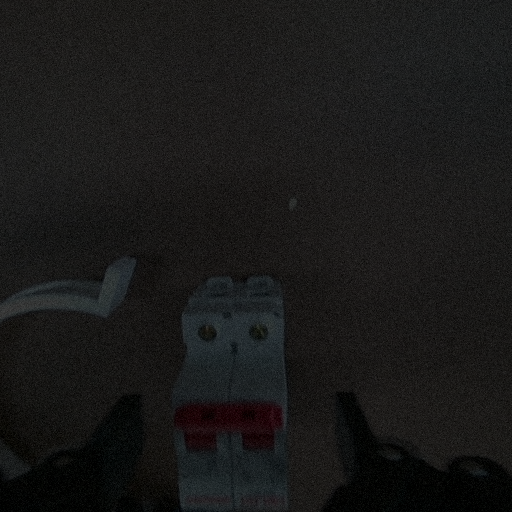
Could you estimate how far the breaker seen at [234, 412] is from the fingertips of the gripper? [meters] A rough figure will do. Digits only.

0.04

